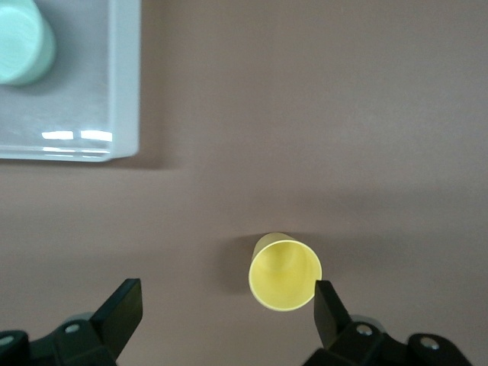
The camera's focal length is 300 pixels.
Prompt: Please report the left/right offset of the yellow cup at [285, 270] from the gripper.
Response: right by 60mm

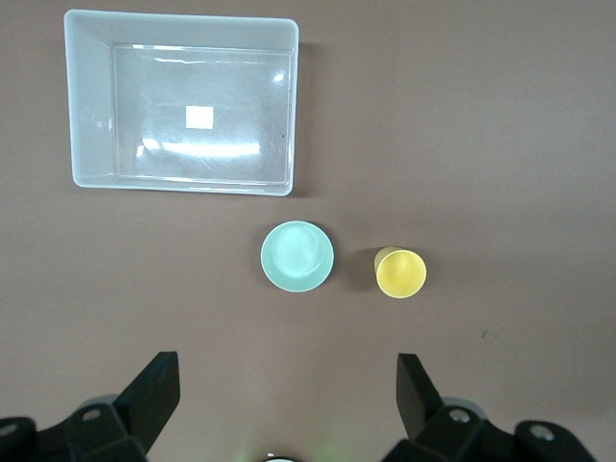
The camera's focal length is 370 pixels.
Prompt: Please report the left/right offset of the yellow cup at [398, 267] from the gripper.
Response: right by 147mm

